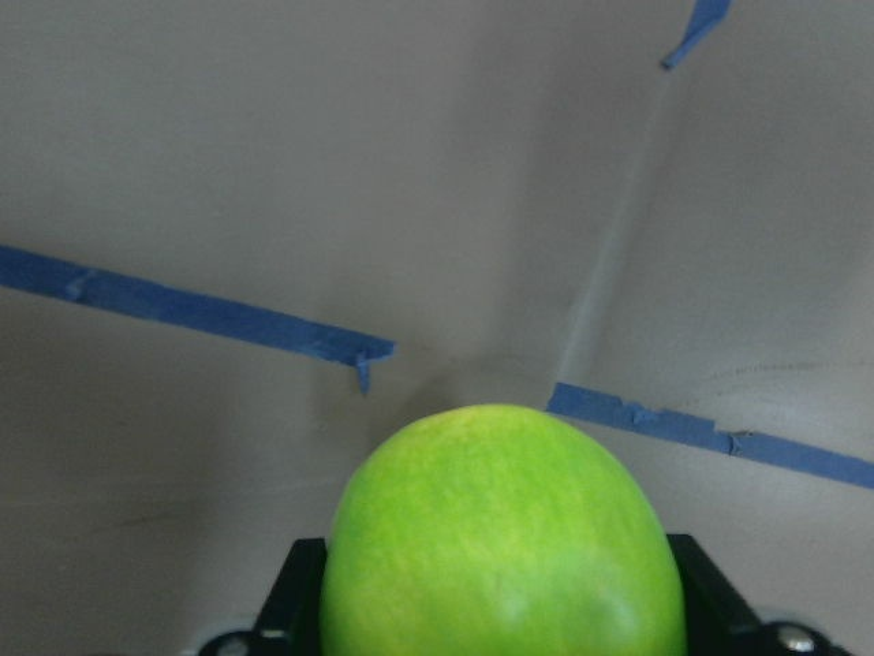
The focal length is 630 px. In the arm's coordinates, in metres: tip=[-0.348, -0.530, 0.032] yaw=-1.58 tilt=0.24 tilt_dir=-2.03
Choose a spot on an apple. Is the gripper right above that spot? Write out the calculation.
Apple: pixel (493, 533)
Where the gripper would land: (457, 495)
Gap right in the image ≈ -0.007 m (measured in the arm's xy plane; from this camera angle, the point appears right of the landing spot)
Gap up in the image ≈ 0.023 m (measured in the arm's xy plane; from this camera angle, the point appears below the landing spot)
Image right, in the arm's axes = (cos(yaw), sin(yaw)) = (cos(-1.58), sin(-1.58)) = (-0.009, -1.000)
Image up, in the arm's axes = (-sin(yaw), cos(yaw)) = (1.000, -0.009)
Move = gap right * image right + gap up * image up = -0.007 * (-0.009, -1.000) + 0.023 * (1.000, -0.009) = (0.023, 0.007) m
New position = tip + move = (-0.348, -0.530) + (0.023, 0.007) = (-0.325, -0.523) m
Length of the move = sqrt(0.023^2 + 0.007^2) = 0.024 m
Lined up (within 0.02 m)? 0.024 >= 0.02, so no
